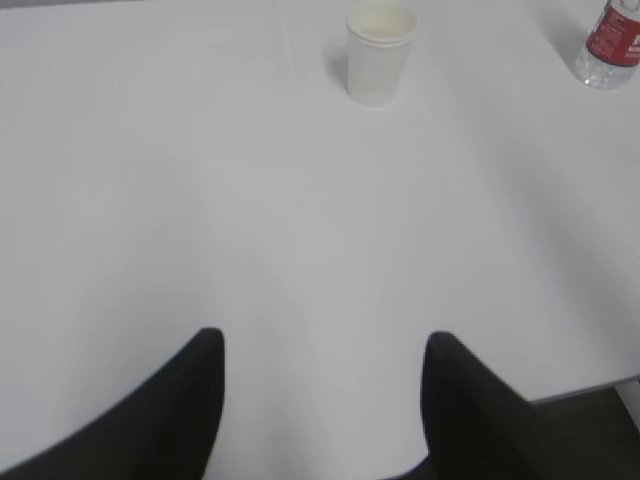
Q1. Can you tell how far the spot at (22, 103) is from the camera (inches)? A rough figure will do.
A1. 20 in

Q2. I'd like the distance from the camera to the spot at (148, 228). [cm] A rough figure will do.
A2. 42 cm

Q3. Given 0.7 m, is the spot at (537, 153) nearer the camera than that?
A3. Yes

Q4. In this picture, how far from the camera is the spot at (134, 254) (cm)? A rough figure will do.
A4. 41 cm

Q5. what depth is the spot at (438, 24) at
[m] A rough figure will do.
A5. 0.62 m

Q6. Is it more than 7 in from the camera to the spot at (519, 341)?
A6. Yes

